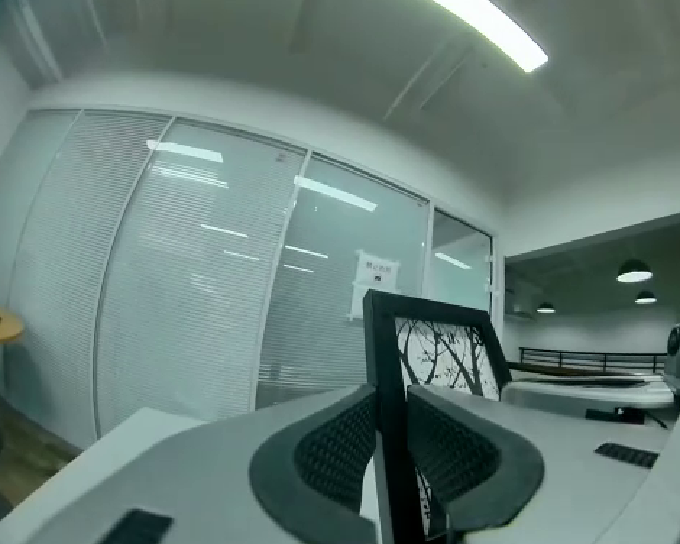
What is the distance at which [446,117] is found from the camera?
6.771 feet

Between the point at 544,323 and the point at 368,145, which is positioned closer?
the point at 368,145

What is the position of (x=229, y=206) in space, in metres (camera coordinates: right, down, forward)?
(-0.757, -0.442, 1.438)

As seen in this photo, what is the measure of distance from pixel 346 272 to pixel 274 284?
496 millimetres

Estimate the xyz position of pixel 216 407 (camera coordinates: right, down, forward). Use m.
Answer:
(-0.815, 0.824, 1.199)

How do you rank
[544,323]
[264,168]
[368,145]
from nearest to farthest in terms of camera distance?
[264,168] < [368,145] < [544,323]

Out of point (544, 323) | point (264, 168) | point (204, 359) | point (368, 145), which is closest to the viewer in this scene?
point (204, 359)

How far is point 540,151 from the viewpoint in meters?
1.742

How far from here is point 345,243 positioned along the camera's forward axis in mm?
1596

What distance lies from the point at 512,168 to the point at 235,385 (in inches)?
144.61

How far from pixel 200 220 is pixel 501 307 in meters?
2.802

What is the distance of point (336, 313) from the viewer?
1.498 m

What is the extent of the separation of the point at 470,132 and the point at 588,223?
1.747m

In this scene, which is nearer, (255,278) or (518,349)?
(255,278)

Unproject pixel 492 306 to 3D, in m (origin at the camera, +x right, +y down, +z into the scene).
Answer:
(1.610, 0.359, 1.938)

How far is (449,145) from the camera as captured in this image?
2107 millimetres

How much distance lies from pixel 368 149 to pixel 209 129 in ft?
4.290

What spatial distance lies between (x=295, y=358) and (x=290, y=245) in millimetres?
744

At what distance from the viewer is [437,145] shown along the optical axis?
2059 mm

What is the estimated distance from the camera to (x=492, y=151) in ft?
7.459

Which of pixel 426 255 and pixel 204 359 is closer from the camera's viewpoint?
pixel 204 359

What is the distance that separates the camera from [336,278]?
1.539 meters

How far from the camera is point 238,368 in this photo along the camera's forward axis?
50.41 inches
